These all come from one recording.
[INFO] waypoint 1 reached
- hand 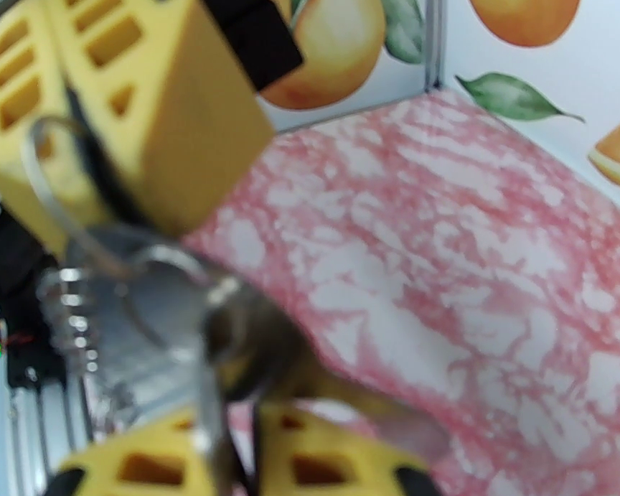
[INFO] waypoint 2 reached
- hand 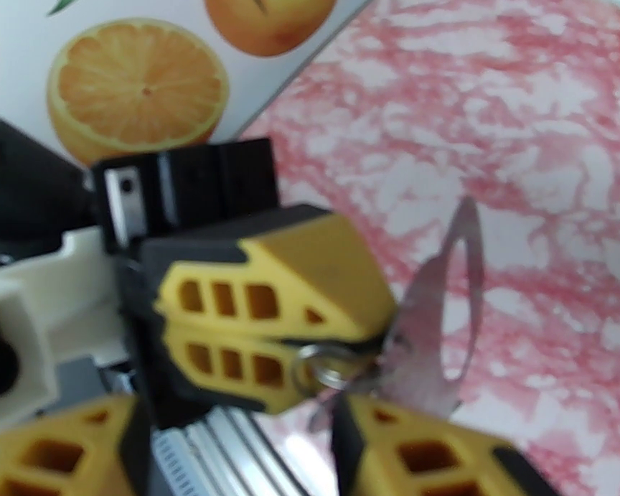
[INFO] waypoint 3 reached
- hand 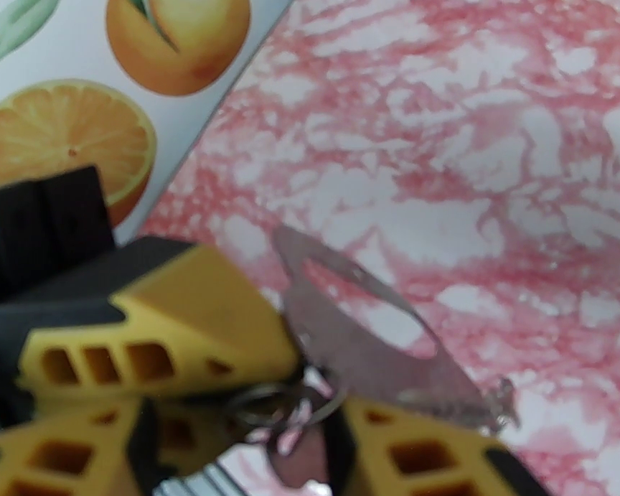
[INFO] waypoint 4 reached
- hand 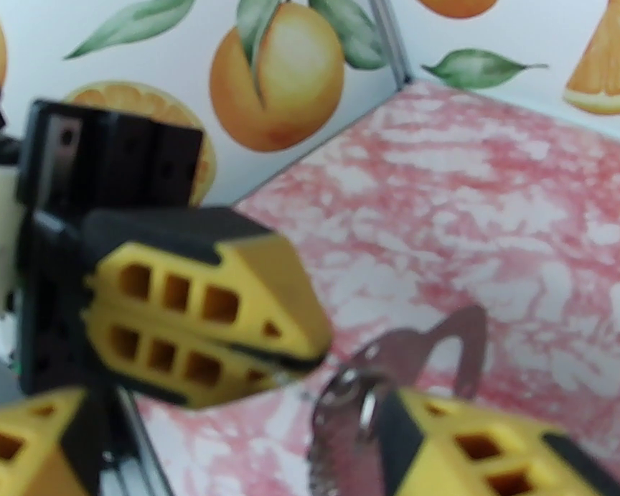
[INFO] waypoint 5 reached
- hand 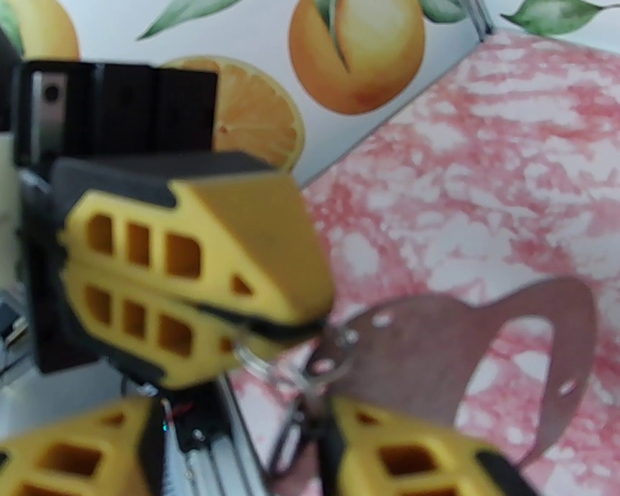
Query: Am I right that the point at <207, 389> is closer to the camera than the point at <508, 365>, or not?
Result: No
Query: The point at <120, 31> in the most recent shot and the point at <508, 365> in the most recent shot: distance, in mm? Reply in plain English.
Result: From the point at <120, 31> in the most recent shot to the point at <508, 365> in the most recent shot it is 671 millimetres.
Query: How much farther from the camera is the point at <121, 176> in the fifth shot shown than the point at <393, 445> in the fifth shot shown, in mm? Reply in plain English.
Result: The distance from the camera to the point at <121, 176> in the fifth shot shown exceeds that to the point at <393, 445> in the fifth shot shown by 27 millimetres.
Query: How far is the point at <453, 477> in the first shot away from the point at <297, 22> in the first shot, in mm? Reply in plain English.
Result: The straight-line distance between the point at <453, 477> in the first shot and the point at <297, 22> in the first shot is 691 millimetres.
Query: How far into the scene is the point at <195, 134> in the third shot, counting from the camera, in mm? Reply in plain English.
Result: The picture puts the point at <195, 134> in the third shot at a depth of 804 millimetres.
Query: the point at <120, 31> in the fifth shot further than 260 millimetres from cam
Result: Yes
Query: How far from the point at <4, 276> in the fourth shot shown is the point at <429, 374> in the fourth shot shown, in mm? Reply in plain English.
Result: From the point at <429, 374> in the fourth shot shown to the point at <4, 276> in the fourth shot shown it is 392 millimetres.
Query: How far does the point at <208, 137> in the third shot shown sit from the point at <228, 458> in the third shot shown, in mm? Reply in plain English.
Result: A string stretched from the point at <228, 458> in the third shot shown to the point at <208, 137> in the third shot shown would measure 461 millimetres.
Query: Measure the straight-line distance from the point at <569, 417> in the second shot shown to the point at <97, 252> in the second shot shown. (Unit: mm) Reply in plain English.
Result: The 3D distance between the point at <569, 417> in the second shot shown and the point at <97, 252> in the second shot shown comes to 387 millimetres.
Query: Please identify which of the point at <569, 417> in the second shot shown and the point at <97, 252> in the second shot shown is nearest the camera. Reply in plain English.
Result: Between the point at <569, 417> in the second shot shown and the point at <97, 252> in the second shot shown, the one more in the foreground is the point at <97, 252> in the second shot shown.
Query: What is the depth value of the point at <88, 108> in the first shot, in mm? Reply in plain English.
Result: The point at <88, 108> in the first shot has a depth from the camera of 61 millimetres.
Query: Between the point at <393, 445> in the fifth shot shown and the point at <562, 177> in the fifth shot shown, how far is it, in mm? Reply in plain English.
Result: The point at <562, 177> in the fifth shot shown and the point at <393, 445> in the fifth shot shown sit about 512 millimetres from each other.
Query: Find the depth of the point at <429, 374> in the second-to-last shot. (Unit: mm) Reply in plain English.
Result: From the lens, the point at <429, 374> in the second-to-last shot is about 441 millimetres away.
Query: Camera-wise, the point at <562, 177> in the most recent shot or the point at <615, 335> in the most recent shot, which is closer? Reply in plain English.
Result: In the depth comparison of the point at <562, 177> in the most recent shot and the point at <615, 335> in the most recent shot, the closer one is the point at <615, 335> in the most recent shot.
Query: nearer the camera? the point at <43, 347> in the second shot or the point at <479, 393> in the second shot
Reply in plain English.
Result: Out of the point at <43, 347> in the second shot and the point at <479, 393> in the second shot, closest to the camera is the point at <43, 347> in the second shot.
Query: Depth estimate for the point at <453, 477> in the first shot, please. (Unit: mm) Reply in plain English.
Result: The point at <453, 477> in the first shot has a depth from the camera of 347 millimetres.
